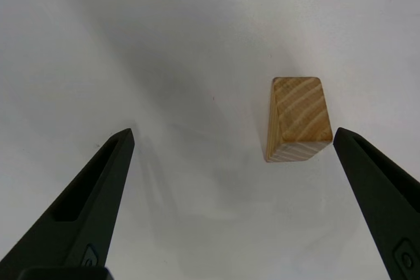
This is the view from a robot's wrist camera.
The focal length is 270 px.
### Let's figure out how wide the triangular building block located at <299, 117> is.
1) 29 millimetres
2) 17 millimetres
1

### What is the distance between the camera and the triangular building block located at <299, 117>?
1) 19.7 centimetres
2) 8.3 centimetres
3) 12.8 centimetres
3

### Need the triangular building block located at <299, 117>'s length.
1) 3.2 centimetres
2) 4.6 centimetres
2

